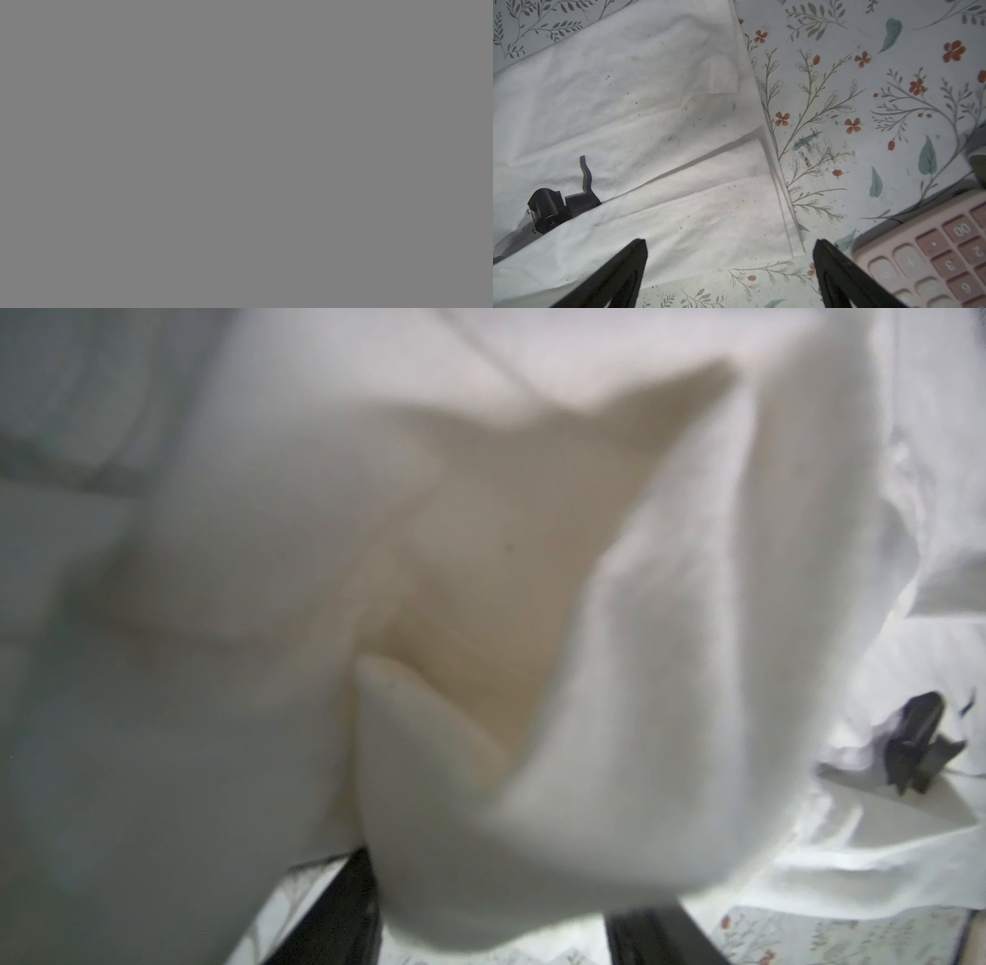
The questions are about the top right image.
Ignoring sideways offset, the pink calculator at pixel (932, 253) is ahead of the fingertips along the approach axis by 1.0 inches.
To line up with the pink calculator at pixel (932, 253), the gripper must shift right.
